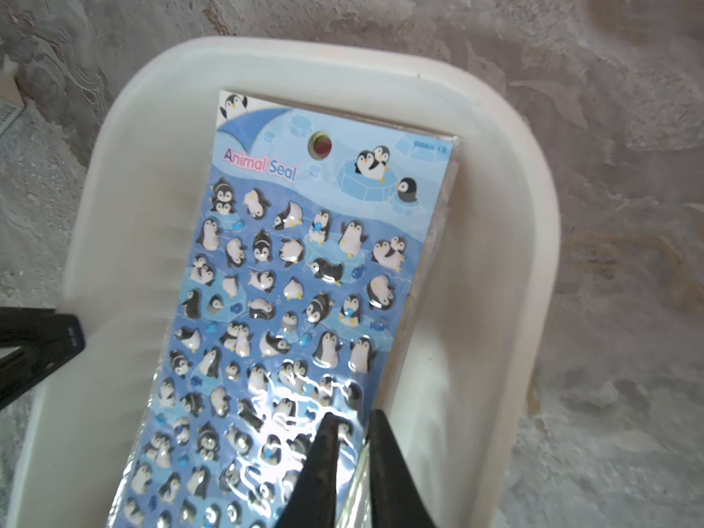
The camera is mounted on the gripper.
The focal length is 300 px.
Q: How far does the surface at (192,452) lie from the point of view of this shot? A rough figure will do. Answer in a sentence.
A: The surface at (192,452) is at a depth of 125 mm.
Q: What's the depth of the surface at (335,292) in this frame? A rough figure will do. Answer in a sentence.
A: From the viewpoint of this photo, the surface at (335,292) is 108 mm away.
Q: How far is the surface at (258,73) away from the surface at (192,452)? A rough figure will do. Answer in a sentence.
A: The vector from the surface at (258,73) to the surface at (192,452) has a length of 143 mm.
Q: Using depth, how far is the surface at (335,292) from the surface at (625,357)? A rough figure will do. Answer in a sentence.
A: As the crow flies, the surface at (335,292) to the surface at (625,357) is 124 mm.
Q: Give me the depth of the surface at (625,357). A rough figure will do. Answer in a sentence.
A: The distance between the lens and the surface at (625,357) is 121 mm.
Q: Camera-to-surface at (148,205) range? A rough figure will do. Answer in a sentence.
A: Seen from the camera, the surface at (148,205) lies at a depth of 140 mm.
Q: Need depth of the surface at (258,73) from the camera. A rough figure will do. Answer in a sentence.
A: Relative to the camera, the surface at (258,73) sits at a depth of 111 mm.
